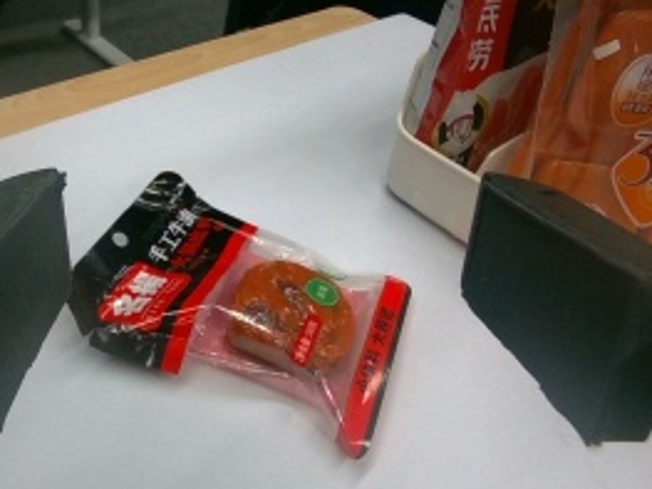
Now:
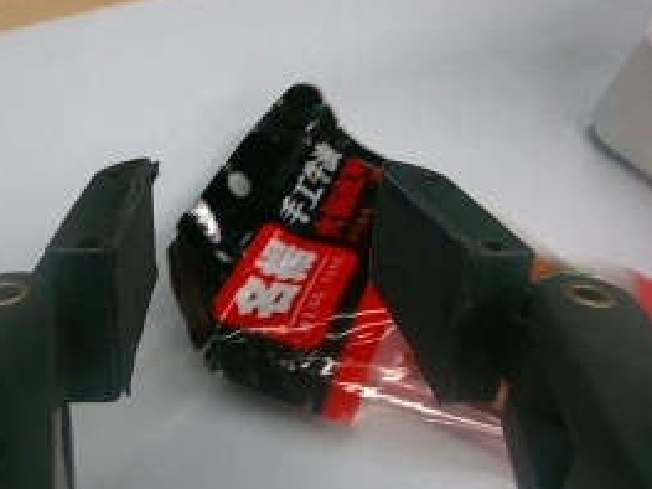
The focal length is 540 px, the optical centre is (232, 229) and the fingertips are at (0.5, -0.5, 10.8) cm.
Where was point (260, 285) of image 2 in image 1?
[129, 298]
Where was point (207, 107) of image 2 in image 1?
[109, 190]
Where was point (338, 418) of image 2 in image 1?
[170, 371]
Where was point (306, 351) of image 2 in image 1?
[149, 333]
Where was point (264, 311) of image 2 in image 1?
[127, 312]
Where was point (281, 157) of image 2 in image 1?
[152, 220]
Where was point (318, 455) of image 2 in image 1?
[160, 395]
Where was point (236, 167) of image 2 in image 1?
[119, 229]
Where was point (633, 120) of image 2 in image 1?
[403, 178]
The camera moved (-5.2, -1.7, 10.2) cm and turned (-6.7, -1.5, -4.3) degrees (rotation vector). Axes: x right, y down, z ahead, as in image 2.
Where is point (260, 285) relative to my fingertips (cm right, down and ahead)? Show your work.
Same point in image 1: (129, 298)
Lens distortion: small
Without the rotation = (129, 298) rotated by (6.7, 1.5, 4.3) degrees = (142, 227)
Shift in x = 142 - 260 = -118 px
Pixels from centre = 142 - 232 = -90 px
Depth = (focal length * move right - pixels from centre * move ahead) / shift = (540 * (-5.2) - (-90) * 10.2) / (-118) = (-2808 - (-918)) / (-118) = -1890 / (-118) = 16.0 cm
Right of the camera = (x - centre x) * depth / focal length = (260 - 232) * 16.0 / 540 = 0.8 cm
Down from the camera = (y - centre y) * depth / focal length = (285 - 229) * 16.0 / 540 = 1.7 cm
From the fingertips = (right, down, depth) - fingertips = (0.8, 1.7, 16.0) - (0.5, -0.5, 10.8) = (0.3, 2.2, 5.2) cm
Would closing now pinch that exact spot? no
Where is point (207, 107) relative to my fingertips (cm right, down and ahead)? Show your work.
Same point in image 1: (109, 190)
Lens distortion: small
Without the rotation = (109, 190) rotated by (6.7, 1.5, 4.3) degrees = (128, 117)
Shift in x = 128 - 207 = -79 px
Pixels from centre = 128 - 232 = -104 px
Depth = (focal length * move right - pixels from centre * move ahead) / shift = (540 * (-5.2) - (-104) * 10.2) / (-79) = (-2808 - (-1060.8)) / (-79) = -1747.2 / (-79) = 22.1 cm
Right of the camera = (x - centre x) * depth / focal length = (207 - 232) * 22.1 / 540 = -1.0 cm
Down from the camera = (y - centre y) * depth / focal length = (107 - 229) * 22.1 / 540 = -5.0 cm
From the fingertips = (right, down, depth) - fingertips = (-1.0, -5.0, 22.1) - (0.5, -0.5, 10.8) = (-1.5, -4.5, 11.3) cm
Would closing now pinch that exact spot? no
